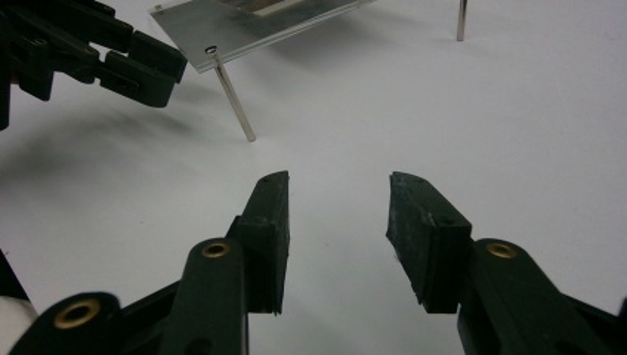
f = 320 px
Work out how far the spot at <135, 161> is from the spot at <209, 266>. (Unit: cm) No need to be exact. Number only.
21
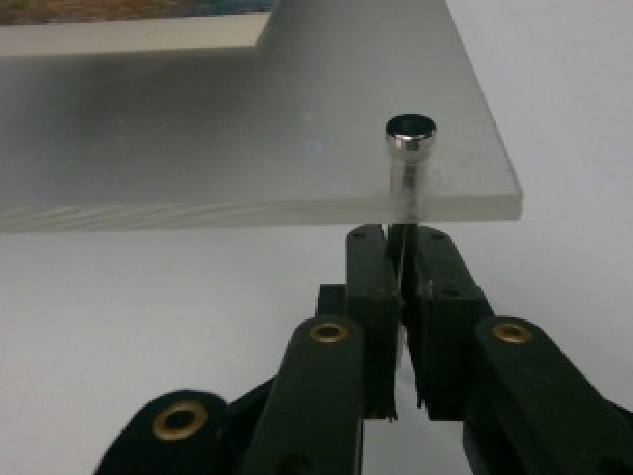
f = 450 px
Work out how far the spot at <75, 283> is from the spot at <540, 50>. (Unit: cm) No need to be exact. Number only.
20
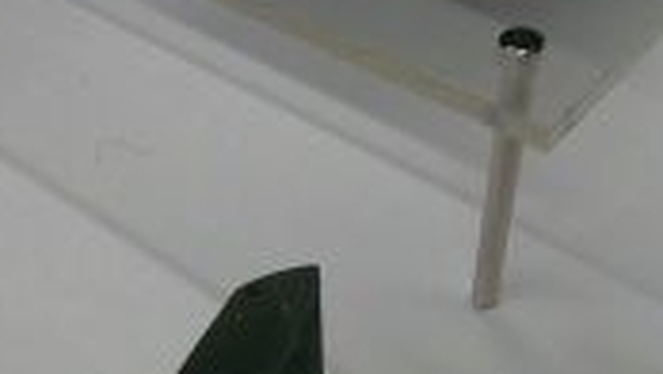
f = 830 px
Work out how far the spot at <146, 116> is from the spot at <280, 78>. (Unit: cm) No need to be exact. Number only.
4
